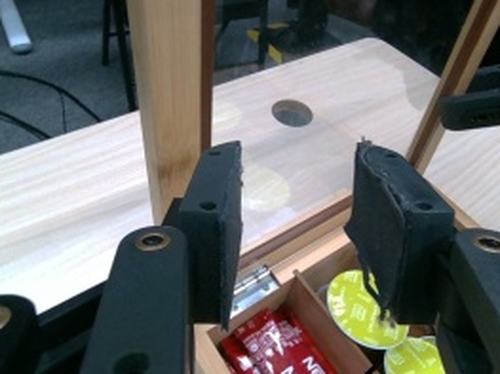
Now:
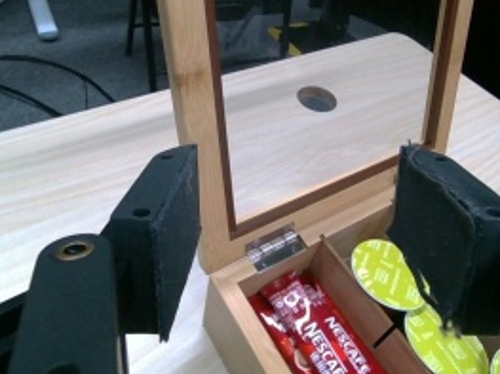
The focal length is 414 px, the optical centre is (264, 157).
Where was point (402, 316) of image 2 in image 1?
[381, 355]
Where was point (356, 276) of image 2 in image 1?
[332, 313]
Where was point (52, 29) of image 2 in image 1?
[25, 41]
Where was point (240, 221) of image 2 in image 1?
hidden
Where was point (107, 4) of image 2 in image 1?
[81, 13]
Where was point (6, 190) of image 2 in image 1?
out of view
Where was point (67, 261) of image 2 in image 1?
on the gripper
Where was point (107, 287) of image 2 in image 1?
on the gripper
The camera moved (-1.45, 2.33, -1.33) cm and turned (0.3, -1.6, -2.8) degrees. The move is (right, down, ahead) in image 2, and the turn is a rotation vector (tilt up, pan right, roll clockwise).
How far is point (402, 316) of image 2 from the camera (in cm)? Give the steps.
Same point in image 1: (381, 355)
Lens distortion: small
Without the rotation = (381, 355) rotated by (-0.3, 1.6, 2.8) degrees = (384, 365)
Disparity in y = 365 - 316 = 49 px
Pixels from centre = 365 - 157 = 208 px
Depth = (focal length * move down - pixels from centre * move ahead) / disparity = (414 * 2.33 - 208 * (-1.33)) / 49 = (964.62 - (-276.64)) / 49 = 1241.26 / 49 = 25.3 cm
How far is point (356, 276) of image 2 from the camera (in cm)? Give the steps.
Same point in image 1: (332, 313)
Lens distortion: small
Without the rotation = (332, 313) rotated by (-0.3, 1.6, 2.8) degrees = (336, 320)
Disparity in y = 320 - 276 = 44 px
Pixels from centre = 320 - 157 = 163 px
Depth = (focal length * move down - pixels from centre * move ahead) / disparity = (414 * 2.33 - 163 * (-1.33)) / 44 = (964.62 - (-216.79)) / 44 = 1181.41 / 44 = 26.9 cm
